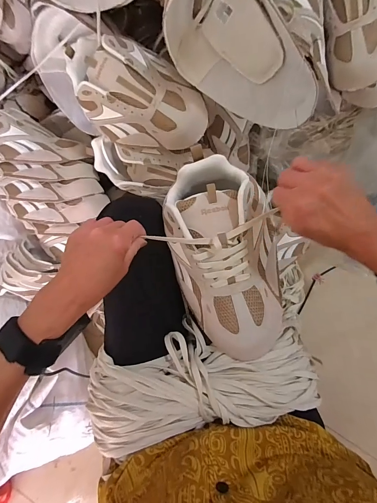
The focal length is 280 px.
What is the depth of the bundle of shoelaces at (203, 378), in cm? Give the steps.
Endpoints: (88, 410), (310, 358)
Actual size: about 29.9 cm
Size in pixels = sqrt((310 - 88)^2 + (410 - 358)^2) = 228 px
Distance from the camera = focal length * actual size / size in pixels = 280 * 29.9 / 228 = 36.7 cm
